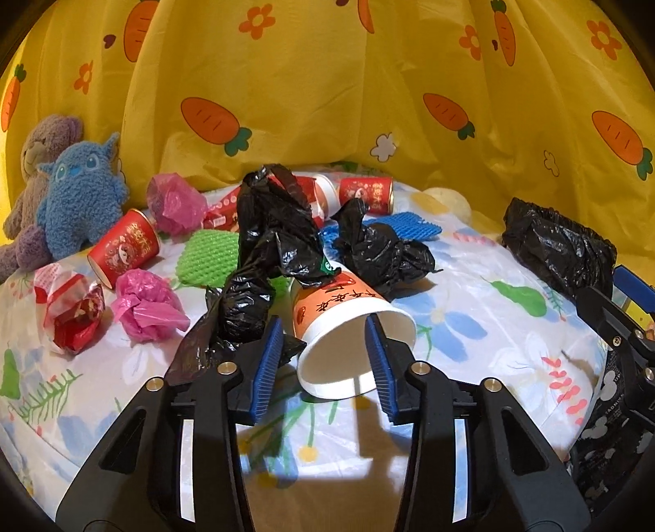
1. Let me know the depth of the surface at <450, 95>. Measure in inches. Tell me briefly.
About 17.8 inches.
2. Let me know the depth of the surface at <303, 320>. Measure in inches. Tell me briefly.
About 5.4 inches.
3. Let me know the depth of the surface at <189, 204>. Measure in inches. Tell me briefly.
About 12.0 inches.
